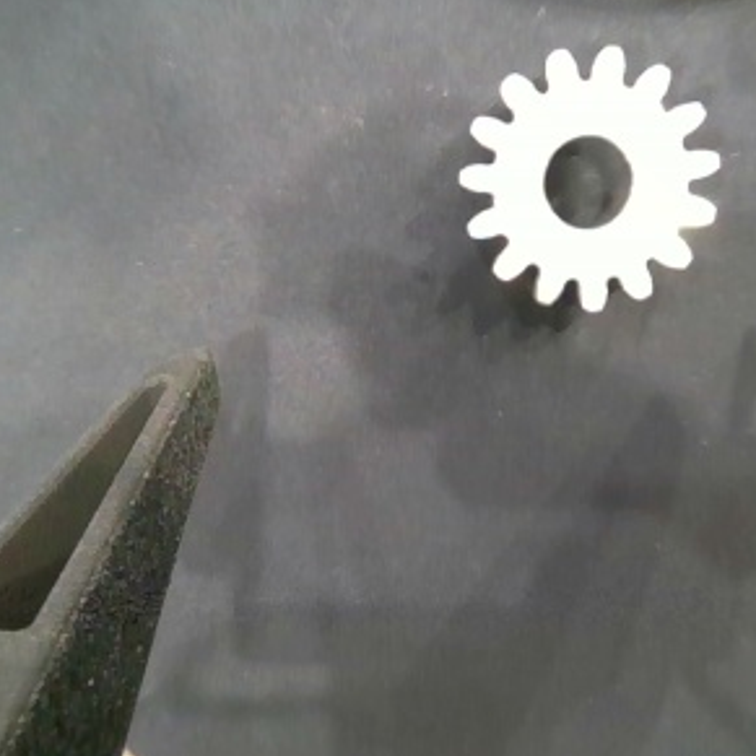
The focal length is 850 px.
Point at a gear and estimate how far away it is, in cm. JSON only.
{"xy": [593, 123], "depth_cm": 13.8}
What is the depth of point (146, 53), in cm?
15.5
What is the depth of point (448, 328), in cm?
16.6
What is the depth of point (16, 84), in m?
0.157
